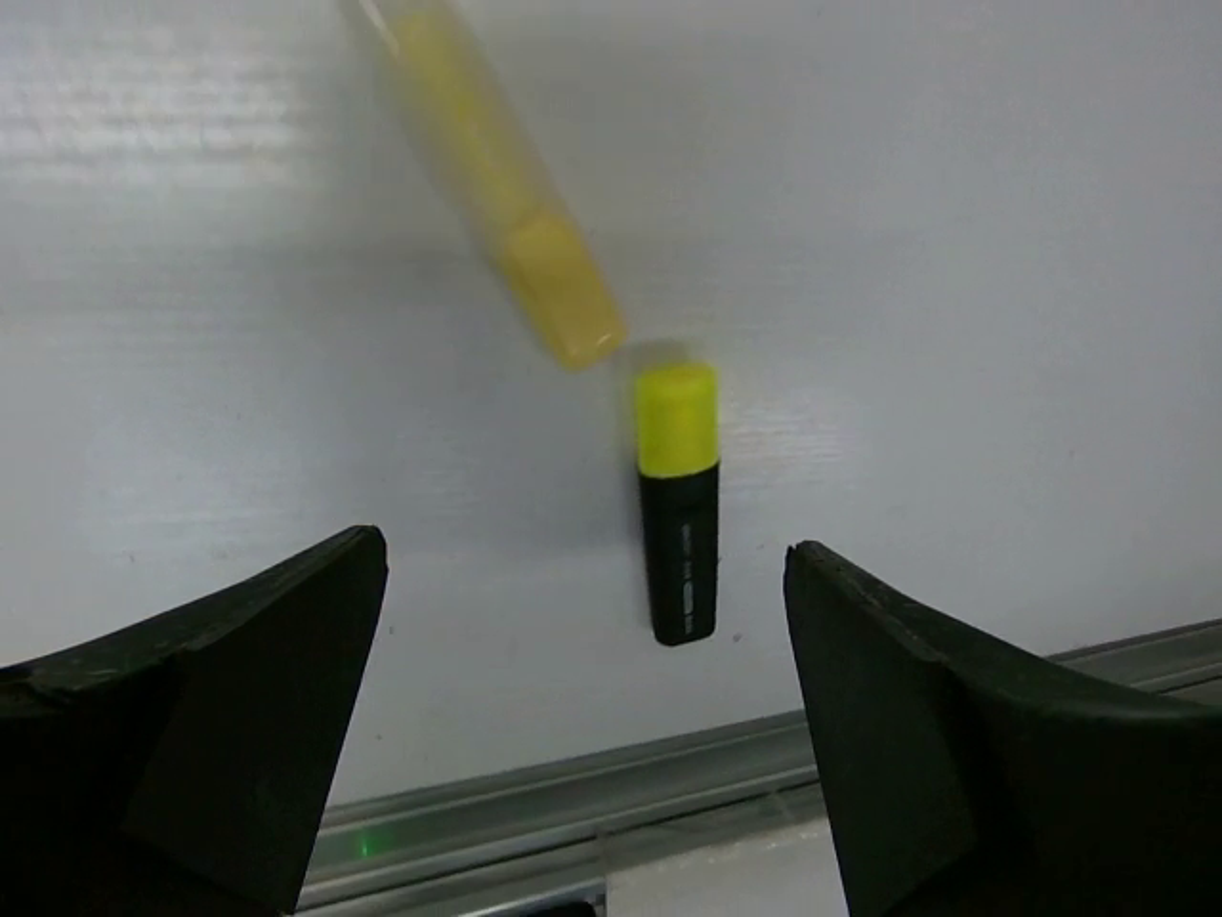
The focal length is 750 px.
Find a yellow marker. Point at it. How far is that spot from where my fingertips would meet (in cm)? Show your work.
Where the fingertips would meet: at (580, 549), depth ≈ 14.9 cm
Yellow marker: at (485, 161), depth ≈ 19.3 cm
Ahead = object depth - fingertip depth = 19.3 - 14.9 = 4.4 cm
Right of the fingertips ≈ -2.6 cm
Down from the fingertips ≈ -9.5 cm
Distance = √(ahead² + right² + down²) = √(4.4² + (-2.6)² + (-9.5)²) = 10.8 cm
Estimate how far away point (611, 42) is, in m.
0.199
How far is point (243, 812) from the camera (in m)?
0.096
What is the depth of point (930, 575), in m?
0.315
